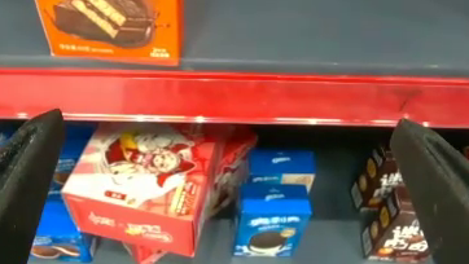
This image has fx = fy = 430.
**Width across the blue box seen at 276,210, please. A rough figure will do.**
4 inches

